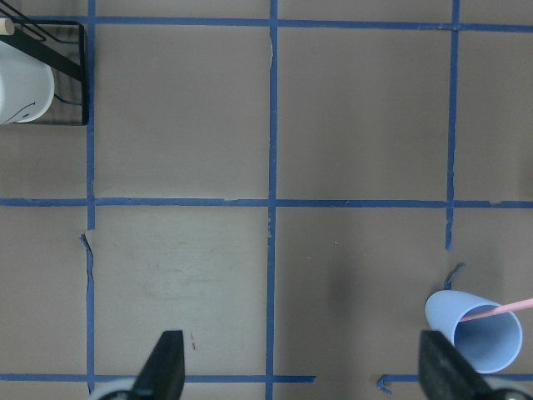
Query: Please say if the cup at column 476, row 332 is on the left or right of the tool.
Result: right
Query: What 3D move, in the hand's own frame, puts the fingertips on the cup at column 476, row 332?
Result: Right: 24.8 centimeters, down: 14.1 centimeters and forward: 30.8 centimeters
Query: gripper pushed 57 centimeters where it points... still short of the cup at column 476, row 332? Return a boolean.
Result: False
